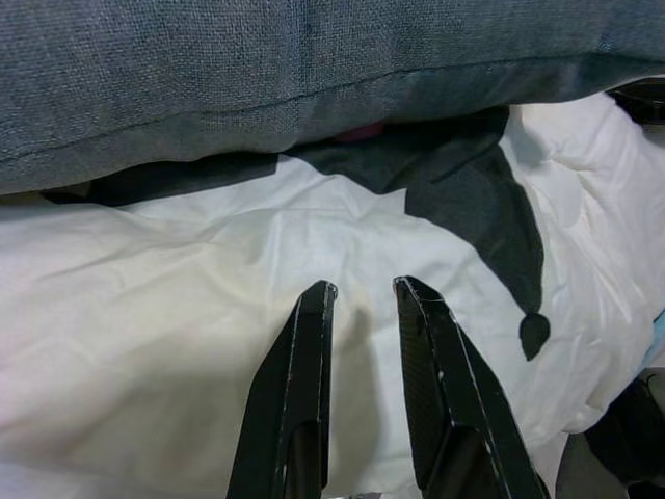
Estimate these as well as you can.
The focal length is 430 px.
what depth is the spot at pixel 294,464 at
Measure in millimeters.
67

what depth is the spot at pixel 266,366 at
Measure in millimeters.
79

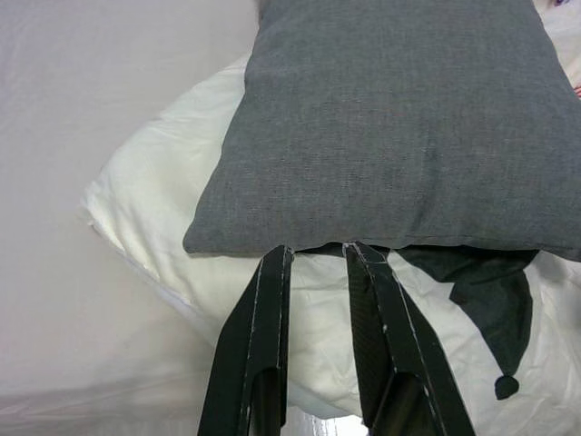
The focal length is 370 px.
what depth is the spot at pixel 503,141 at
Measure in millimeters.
218

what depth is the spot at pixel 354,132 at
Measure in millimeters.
229

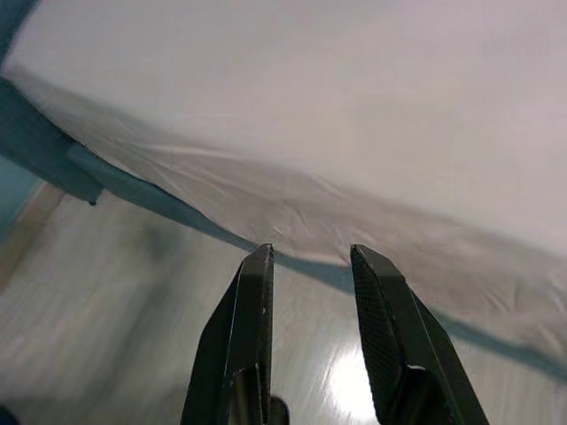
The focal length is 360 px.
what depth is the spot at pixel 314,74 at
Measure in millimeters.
360

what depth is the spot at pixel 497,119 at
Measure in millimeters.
325

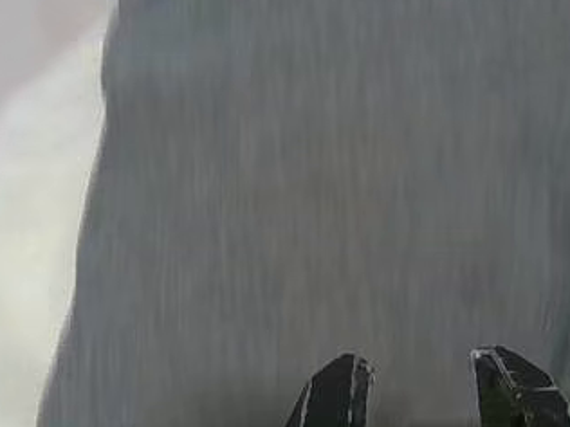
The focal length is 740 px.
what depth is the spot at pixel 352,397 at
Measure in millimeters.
94

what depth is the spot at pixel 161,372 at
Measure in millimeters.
185

